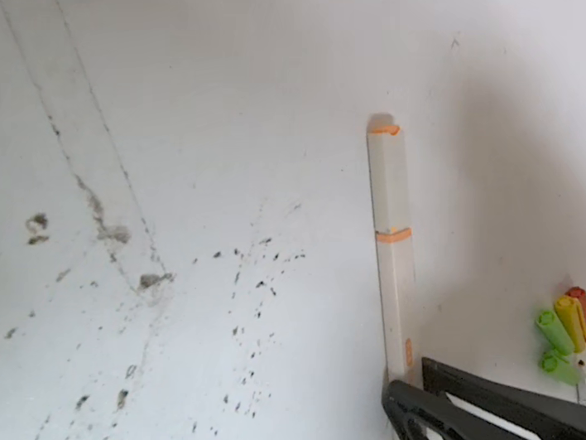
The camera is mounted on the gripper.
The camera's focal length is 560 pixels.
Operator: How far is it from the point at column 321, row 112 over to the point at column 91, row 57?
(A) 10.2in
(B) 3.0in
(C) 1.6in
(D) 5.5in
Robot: (B) 3.0in
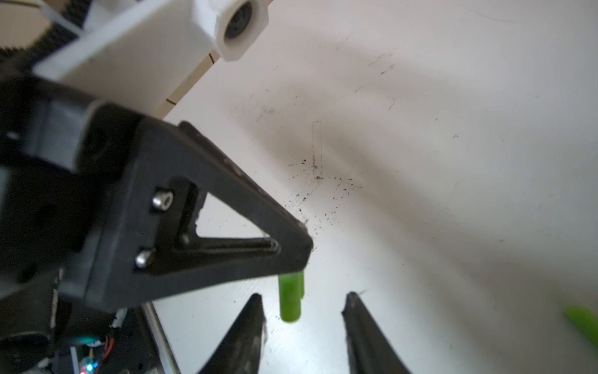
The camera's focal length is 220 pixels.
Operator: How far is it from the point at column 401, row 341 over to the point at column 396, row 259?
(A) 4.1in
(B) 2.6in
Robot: (B) 2.6in
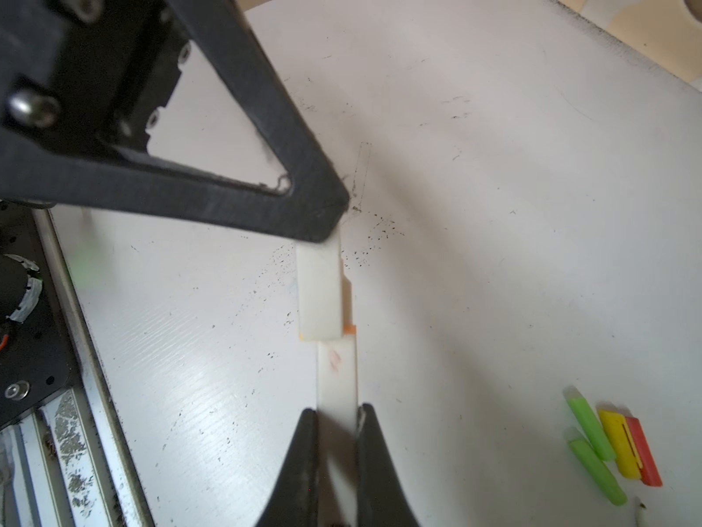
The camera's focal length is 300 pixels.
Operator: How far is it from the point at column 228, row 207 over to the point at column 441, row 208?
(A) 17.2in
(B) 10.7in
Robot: (B) 10.7in
